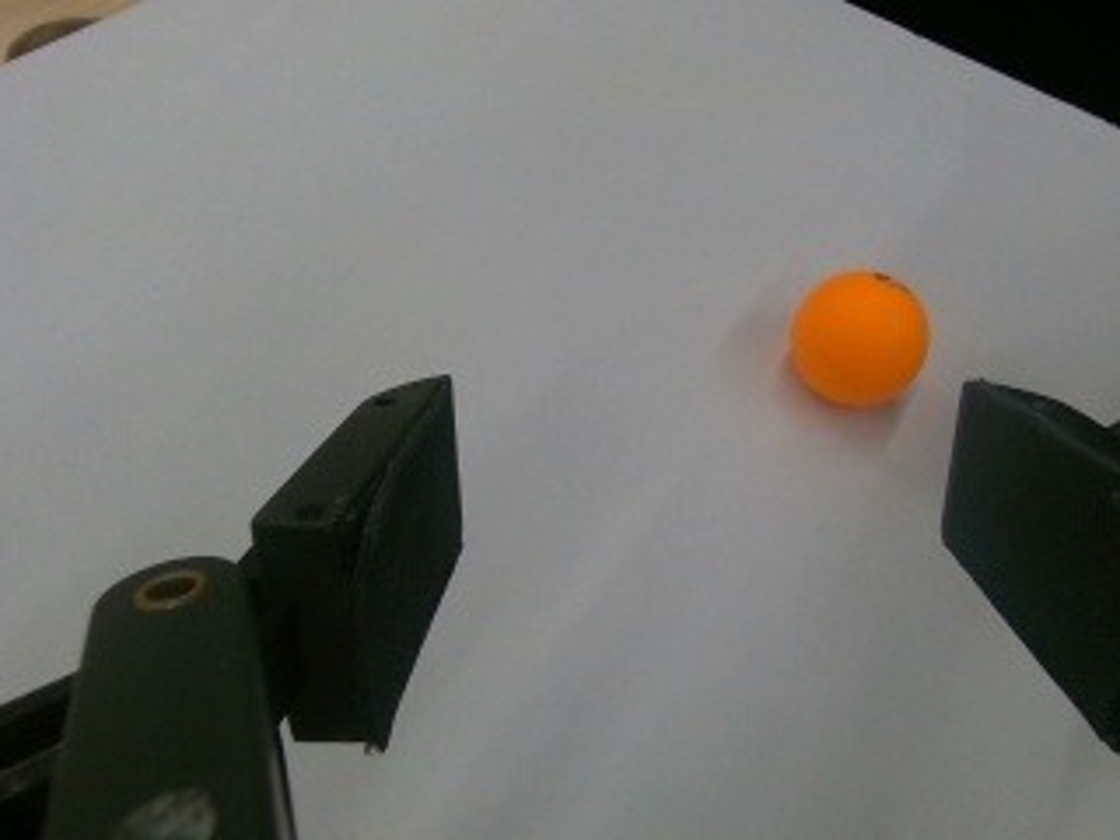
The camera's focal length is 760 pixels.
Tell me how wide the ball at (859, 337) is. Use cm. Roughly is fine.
4
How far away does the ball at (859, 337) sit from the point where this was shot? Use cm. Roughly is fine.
21
